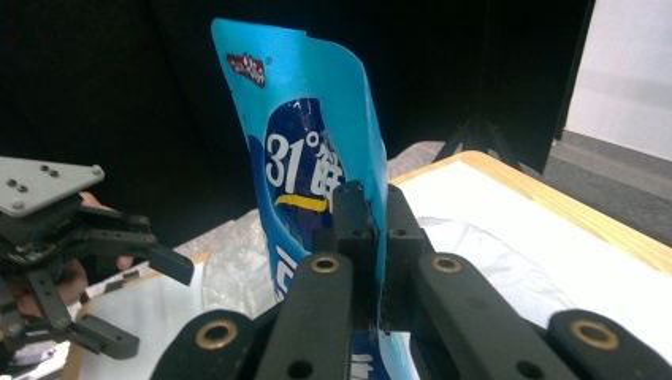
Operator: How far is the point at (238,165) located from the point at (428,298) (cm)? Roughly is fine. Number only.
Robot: 116
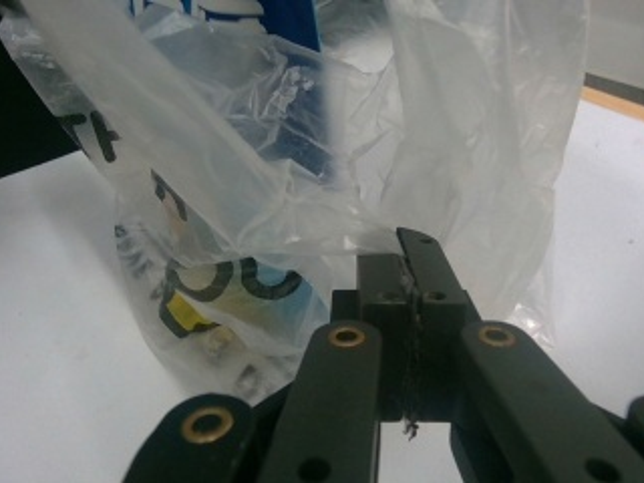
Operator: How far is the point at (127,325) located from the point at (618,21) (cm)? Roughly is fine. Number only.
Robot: 174
